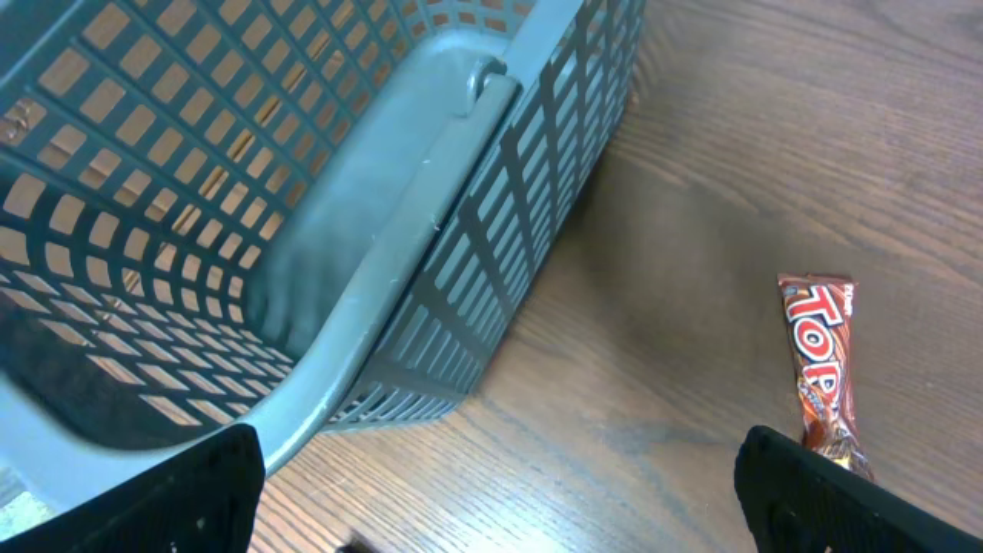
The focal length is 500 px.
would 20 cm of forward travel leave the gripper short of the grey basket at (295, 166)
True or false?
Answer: True
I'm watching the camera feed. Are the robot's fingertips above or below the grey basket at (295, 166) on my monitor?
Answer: Below
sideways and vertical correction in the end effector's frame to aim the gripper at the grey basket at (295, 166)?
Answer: 17.9 cm to the left / 3.4 cm down
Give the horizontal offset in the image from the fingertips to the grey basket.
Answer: 17.9 cm to the left
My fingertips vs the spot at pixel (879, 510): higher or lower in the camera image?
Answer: Higher
